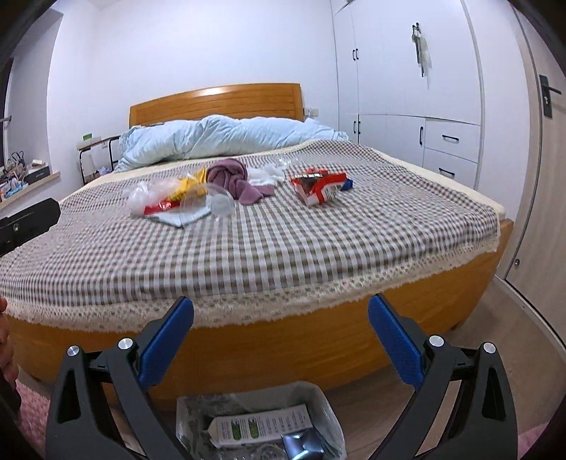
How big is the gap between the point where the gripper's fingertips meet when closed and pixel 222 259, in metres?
0.114

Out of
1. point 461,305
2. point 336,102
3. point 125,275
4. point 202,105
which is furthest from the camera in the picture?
point 336,102

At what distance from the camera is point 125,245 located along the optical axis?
0.247 meters

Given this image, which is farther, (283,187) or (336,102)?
(336,102)

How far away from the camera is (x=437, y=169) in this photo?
1031 mm

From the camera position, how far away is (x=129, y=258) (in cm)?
22.2

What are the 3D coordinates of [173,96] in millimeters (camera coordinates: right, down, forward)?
(-1062, -1347, 1608)

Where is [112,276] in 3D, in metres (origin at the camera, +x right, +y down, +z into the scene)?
(-0.196, 0.048, 0.192)

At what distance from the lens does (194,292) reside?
0.661 feet

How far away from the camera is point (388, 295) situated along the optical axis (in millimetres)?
254

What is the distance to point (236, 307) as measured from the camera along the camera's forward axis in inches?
8.25

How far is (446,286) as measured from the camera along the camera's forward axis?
0.306 m

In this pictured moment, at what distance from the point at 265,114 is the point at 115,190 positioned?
169.5cm

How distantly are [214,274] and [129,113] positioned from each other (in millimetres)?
2409

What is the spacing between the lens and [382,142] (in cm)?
151.6

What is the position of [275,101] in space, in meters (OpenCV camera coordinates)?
(-0.065, -1.310, 1.859)

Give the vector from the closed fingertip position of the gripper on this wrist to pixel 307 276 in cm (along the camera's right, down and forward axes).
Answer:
(2.5, 0.7, 9.5)

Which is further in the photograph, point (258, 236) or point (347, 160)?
point (347, 160)

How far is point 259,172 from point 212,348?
39.8 centimetres

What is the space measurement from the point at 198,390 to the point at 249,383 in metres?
0.093

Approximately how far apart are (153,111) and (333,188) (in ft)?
7.121

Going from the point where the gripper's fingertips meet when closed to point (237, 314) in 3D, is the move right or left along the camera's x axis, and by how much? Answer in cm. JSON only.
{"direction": "left", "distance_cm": 4.7}

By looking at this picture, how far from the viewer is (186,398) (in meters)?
0.291

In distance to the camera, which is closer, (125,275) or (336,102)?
(125,275)

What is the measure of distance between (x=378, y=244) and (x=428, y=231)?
9.5cm

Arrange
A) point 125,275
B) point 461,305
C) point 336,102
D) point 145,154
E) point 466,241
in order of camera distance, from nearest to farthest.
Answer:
point 125,275
point 466,241
point 461,305
point 145,154
point 336,102

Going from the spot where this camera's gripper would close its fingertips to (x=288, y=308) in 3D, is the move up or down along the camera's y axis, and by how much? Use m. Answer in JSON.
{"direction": "down", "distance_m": 0.041}
